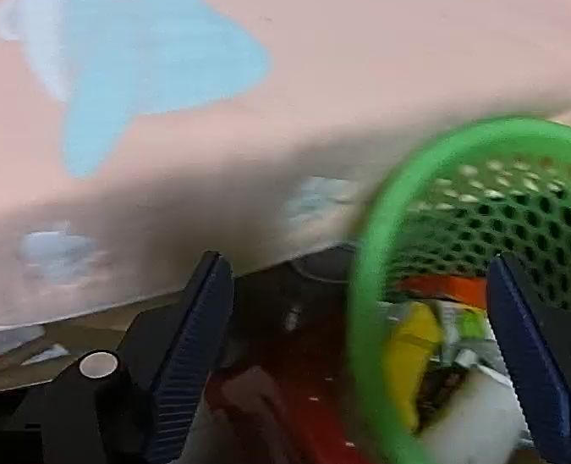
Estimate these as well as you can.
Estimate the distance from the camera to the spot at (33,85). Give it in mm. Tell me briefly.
227 millimeters or so.
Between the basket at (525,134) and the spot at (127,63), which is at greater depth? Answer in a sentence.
The more distant is the basket at (525,134).
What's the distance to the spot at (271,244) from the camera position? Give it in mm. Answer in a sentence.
It's about 303 millimeters away.
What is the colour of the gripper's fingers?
Black
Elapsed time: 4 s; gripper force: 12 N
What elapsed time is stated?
4 s
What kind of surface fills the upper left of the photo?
A pale pink surface with light blue shapes
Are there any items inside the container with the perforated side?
Yes
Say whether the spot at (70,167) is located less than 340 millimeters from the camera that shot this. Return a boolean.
true
